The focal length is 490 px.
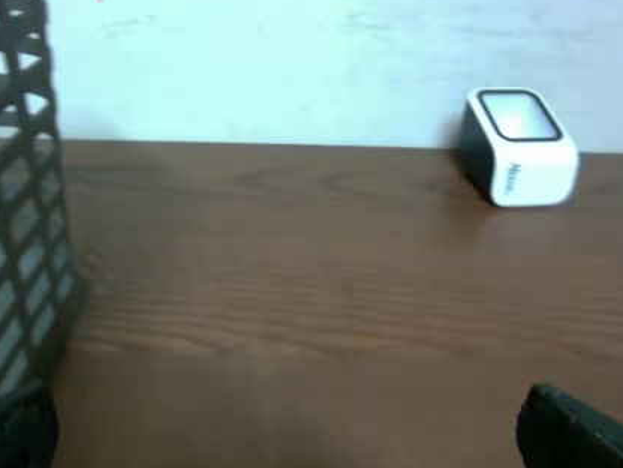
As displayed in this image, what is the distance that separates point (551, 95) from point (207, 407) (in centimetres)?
54.7

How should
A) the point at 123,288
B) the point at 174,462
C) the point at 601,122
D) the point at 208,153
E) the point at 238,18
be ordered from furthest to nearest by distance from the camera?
the point at 601,122, the point at 208,153, the point at 238,18, the point at 123,288, the point at 174,462

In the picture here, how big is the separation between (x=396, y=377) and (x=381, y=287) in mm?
90

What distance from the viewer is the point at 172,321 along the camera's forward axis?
341 mm

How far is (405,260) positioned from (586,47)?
368 mm

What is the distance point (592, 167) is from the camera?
1.990 ft

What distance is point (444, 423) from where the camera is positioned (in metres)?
0.29

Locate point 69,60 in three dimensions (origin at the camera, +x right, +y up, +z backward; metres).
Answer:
(-0.283, 0.202, -0.553)

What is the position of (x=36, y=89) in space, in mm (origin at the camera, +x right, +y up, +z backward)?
(-134, 70, -229)

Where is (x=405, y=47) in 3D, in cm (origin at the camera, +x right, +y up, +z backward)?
(10.6, 21.3, -56.3)

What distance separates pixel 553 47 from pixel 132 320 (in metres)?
0.54

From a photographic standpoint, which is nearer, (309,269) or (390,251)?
(309,269)

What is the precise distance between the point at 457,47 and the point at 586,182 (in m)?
0.21

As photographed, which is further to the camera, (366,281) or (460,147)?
(460,147)

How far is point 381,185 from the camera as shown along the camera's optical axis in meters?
0.54

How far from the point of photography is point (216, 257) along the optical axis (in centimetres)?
41.0

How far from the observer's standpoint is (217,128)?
60.5cm

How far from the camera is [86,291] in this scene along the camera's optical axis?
1.189 ft

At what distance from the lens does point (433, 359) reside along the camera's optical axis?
0.33 meters

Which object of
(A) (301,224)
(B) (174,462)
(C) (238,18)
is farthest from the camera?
(C) (238,18)

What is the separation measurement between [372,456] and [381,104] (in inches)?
17.18

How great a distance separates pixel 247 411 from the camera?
28.5 centimetres

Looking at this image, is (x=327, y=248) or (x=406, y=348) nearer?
(x=406, y=348)
